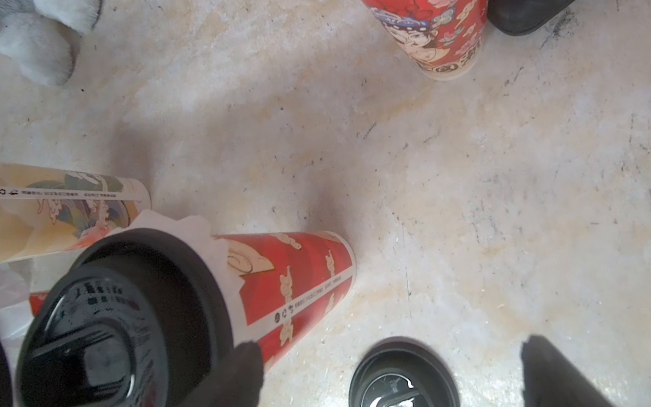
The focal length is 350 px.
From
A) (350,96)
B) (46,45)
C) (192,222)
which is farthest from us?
(46,45)

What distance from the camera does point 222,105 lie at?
1.214 feet

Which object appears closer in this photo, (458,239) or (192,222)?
(192,222)

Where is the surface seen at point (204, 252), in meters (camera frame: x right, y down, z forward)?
(-0.049, 0.018, 0.160)

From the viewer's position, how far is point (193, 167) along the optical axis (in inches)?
15.14

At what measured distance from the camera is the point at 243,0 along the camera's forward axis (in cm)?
36.0

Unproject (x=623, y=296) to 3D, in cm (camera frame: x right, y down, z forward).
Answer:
(21.0, 6.2, 21.9)

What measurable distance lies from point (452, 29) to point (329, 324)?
0.24 m

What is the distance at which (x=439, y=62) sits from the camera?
223 mm

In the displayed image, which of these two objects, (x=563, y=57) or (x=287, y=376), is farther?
(x=287, y=376)

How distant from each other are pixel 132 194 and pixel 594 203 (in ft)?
1.37

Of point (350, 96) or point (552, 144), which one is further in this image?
point (350, 96)

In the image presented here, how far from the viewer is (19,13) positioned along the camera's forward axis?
406mm

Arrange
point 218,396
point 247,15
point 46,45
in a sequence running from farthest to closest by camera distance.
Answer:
point 46,45
point 247,15
point 218,396

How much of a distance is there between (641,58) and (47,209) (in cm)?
46.9

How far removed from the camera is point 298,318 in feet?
0.69

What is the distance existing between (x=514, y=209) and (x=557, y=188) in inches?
1.36

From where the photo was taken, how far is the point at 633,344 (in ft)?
0.71

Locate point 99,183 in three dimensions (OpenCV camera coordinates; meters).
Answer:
(-0.206, -0.020, 0.369)

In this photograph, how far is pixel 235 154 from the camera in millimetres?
363

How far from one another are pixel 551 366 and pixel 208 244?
13.6 cm

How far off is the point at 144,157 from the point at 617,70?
17.75 inches

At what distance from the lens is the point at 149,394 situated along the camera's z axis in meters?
0.14
